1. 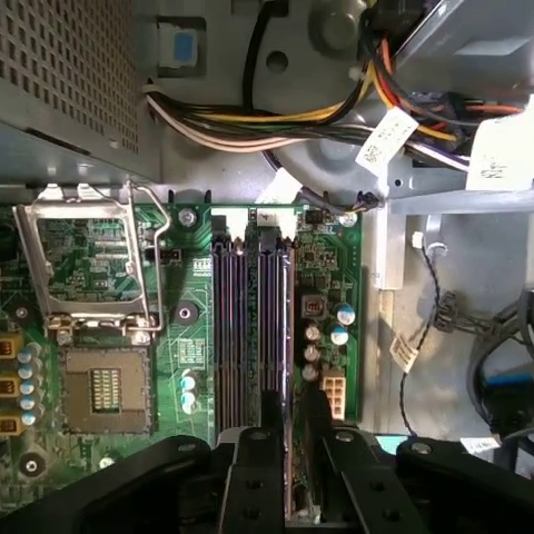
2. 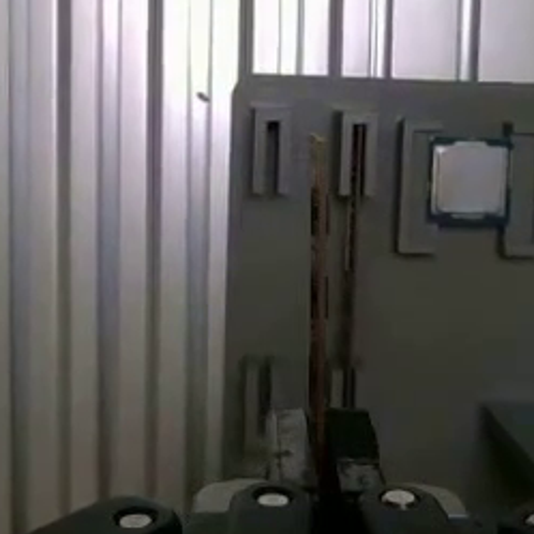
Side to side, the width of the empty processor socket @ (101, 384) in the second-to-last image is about 4.0 cm.
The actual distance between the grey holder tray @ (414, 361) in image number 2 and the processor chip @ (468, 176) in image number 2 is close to 8.6 cm.
